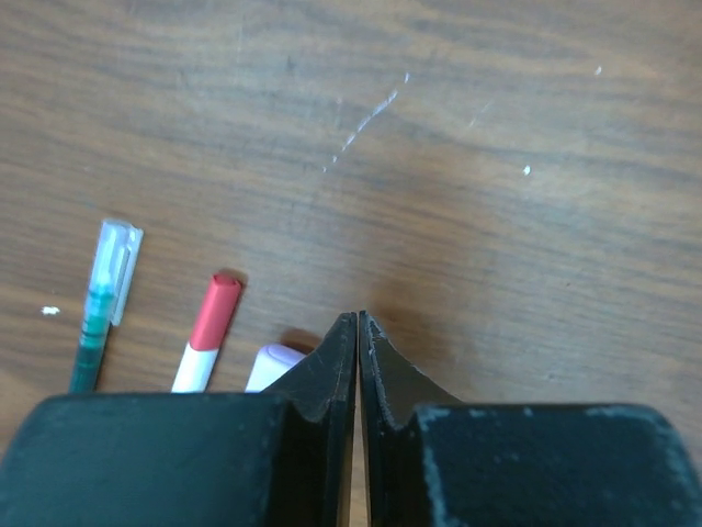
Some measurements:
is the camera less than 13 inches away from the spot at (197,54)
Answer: Yes.
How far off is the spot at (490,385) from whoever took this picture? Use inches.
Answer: 6.6 inches.
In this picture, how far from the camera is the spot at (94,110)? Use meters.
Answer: 0.168 meters.
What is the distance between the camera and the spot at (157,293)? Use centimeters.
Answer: 18.1 centimeters.
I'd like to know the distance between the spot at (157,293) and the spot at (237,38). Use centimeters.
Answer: 10.5 centimeters.
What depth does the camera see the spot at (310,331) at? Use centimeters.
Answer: 17.4 centimeters.
